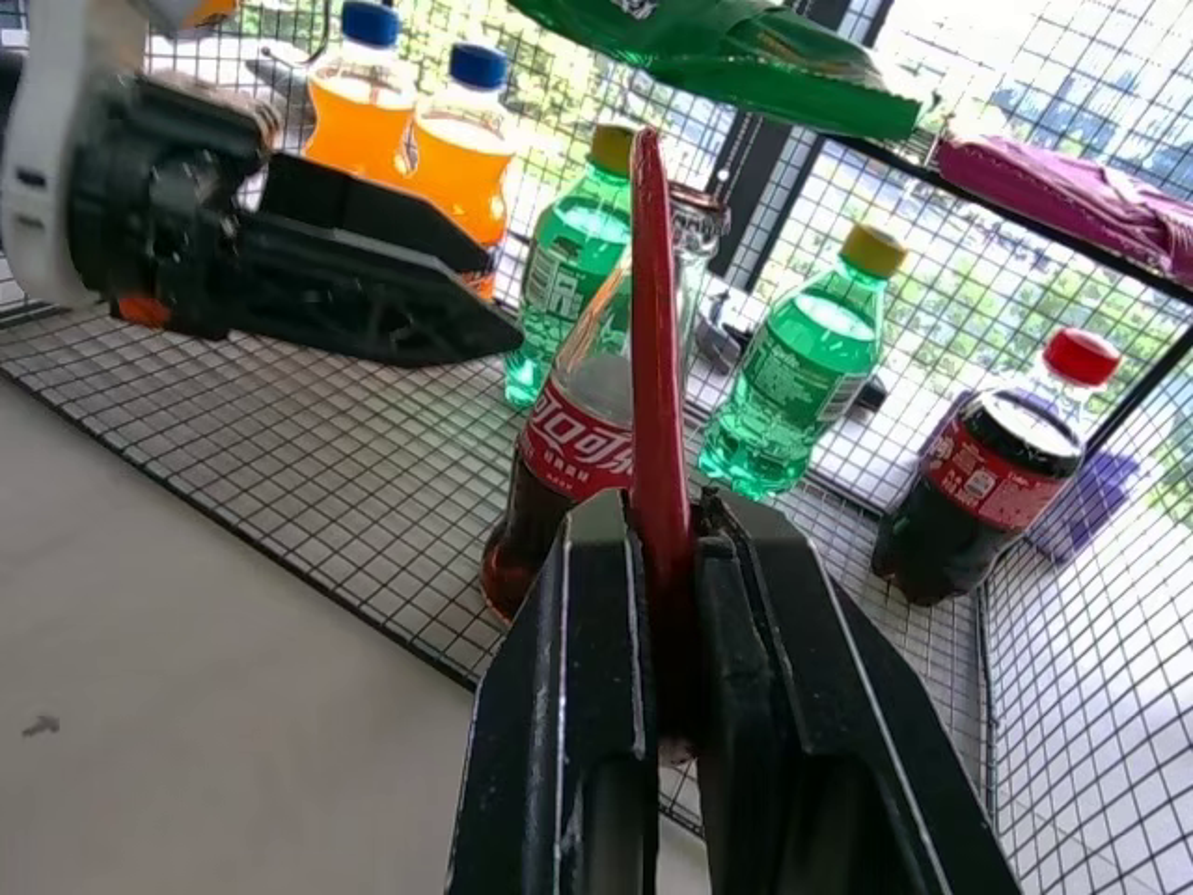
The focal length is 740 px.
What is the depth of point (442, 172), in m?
0.377
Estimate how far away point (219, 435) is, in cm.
32.5
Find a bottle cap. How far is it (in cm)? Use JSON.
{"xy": [1078, 355], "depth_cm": 32.8}
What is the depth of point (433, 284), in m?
0.176
